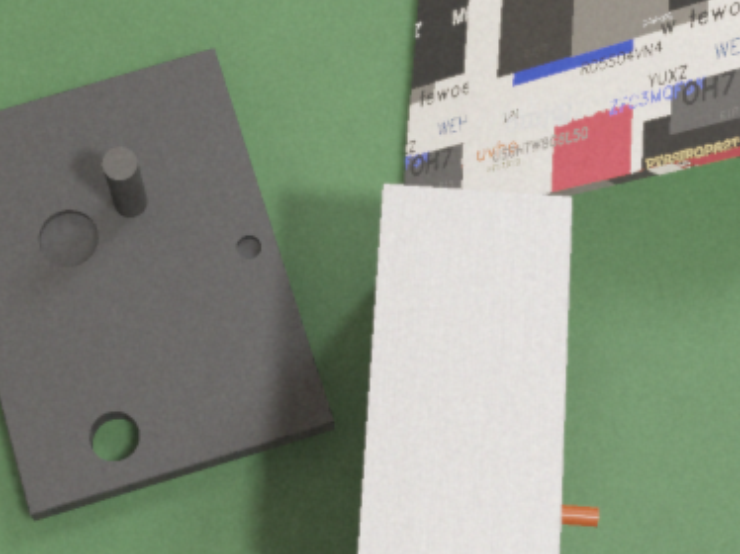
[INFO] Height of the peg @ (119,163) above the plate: 4.1 cm
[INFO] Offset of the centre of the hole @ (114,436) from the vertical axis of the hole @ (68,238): 7.5 cm
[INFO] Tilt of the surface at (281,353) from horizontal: 0°
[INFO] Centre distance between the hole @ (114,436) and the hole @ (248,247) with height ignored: 8.3 cm
